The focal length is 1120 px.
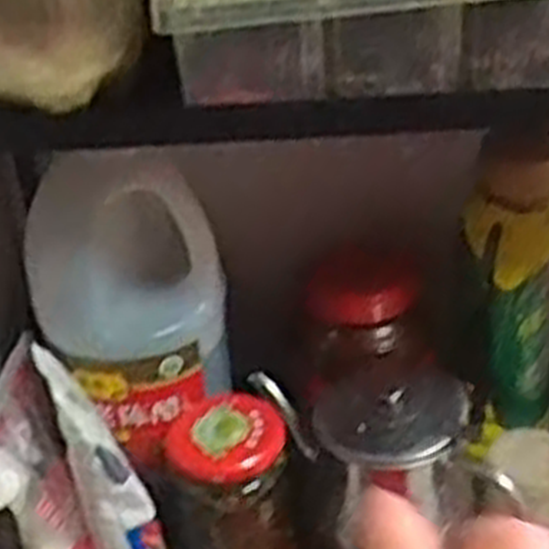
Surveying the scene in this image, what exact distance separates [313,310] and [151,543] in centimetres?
18.7

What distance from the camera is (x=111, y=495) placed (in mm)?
619

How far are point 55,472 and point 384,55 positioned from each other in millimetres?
316

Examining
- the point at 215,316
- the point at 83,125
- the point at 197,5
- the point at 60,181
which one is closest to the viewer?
the point at 197,5

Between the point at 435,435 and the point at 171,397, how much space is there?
0.558 feet

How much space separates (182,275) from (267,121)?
16.6 cm

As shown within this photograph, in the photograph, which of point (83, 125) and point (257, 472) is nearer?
point (83, 125)

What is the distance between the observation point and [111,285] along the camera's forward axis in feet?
2.199

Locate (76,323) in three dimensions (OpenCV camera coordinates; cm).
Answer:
(-11.9, 3.0, 67.8)

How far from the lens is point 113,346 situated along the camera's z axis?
2.246 feet

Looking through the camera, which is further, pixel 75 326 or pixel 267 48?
pixel 75 326

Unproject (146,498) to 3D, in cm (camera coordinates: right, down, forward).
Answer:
(-7.2, 12.6, 62.6)

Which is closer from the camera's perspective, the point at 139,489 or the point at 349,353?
the point at 139,489

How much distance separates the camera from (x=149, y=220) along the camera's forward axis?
2.160 ft

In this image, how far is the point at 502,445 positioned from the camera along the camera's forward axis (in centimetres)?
71.7

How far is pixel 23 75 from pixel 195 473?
242mm

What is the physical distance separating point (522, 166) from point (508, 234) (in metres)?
0.056

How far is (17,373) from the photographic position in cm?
67.4

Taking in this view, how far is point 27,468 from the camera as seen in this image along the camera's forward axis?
64.9 cm

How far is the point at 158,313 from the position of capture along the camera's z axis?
0.685m

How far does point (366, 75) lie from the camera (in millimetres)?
543

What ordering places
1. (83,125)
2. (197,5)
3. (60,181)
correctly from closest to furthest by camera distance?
1. (197,5)
2. (83,125)
3. (60,181)

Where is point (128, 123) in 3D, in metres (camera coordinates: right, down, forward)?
(-0.072, -0.074, 0.566)
